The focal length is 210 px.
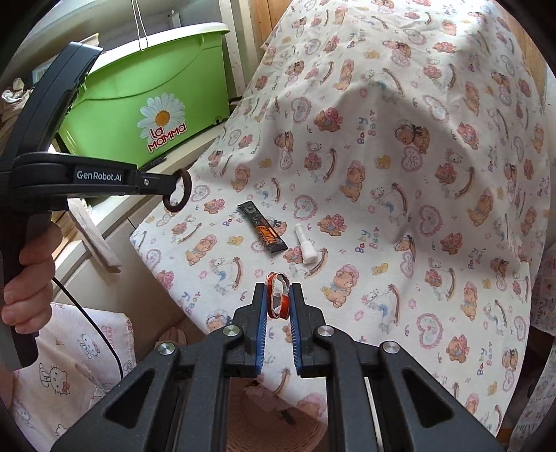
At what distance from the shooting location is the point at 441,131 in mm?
142

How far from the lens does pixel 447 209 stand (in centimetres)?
18.0

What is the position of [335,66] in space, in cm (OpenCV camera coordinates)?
(7.2, -20.9, 19.8)

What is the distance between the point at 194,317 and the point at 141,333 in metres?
0.471

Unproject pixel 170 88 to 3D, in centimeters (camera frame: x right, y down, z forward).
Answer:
(-22.1, -30.0, 32.1)

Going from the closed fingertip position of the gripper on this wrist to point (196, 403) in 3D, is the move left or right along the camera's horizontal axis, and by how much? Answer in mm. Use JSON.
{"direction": "left", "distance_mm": 22}

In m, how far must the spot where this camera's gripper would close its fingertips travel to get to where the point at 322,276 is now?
0.092

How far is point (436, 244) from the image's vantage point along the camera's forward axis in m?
0.203

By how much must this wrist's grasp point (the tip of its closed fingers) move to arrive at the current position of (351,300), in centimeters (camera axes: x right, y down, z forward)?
(6.9, 2.6, 5.9)

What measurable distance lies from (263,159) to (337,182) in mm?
110

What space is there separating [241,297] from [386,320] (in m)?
0.140

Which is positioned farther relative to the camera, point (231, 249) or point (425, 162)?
point (231, 249)

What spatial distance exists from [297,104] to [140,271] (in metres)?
0.463

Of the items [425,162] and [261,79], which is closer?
[425,162]

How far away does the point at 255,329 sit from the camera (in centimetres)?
7.6

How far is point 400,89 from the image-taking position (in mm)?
149

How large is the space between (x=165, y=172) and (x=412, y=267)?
44.4 centimetres

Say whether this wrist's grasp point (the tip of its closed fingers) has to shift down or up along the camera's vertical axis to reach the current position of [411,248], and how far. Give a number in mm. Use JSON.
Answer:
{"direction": "up", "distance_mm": 21}

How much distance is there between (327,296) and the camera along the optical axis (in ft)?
0.639

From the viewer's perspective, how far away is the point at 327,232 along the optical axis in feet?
0.810

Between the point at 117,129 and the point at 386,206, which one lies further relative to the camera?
the point at 117,129

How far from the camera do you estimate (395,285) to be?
7.00 inches

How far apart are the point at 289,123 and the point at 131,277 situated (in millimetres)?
454

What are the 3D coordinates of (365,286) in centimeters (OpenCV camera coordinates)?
(8.7, 5.2, 19.5)

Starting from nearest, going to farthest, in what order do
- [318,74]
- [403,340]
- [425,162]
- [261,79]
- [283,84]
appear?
1. [403,340]
2. [425,162]
3. [318,74]
4. [283,84]
5. [261,79]

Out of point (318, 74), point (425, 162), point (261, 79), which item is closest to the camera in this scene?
point (425, 162)

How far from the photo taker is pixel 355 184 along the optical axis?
23.5cm
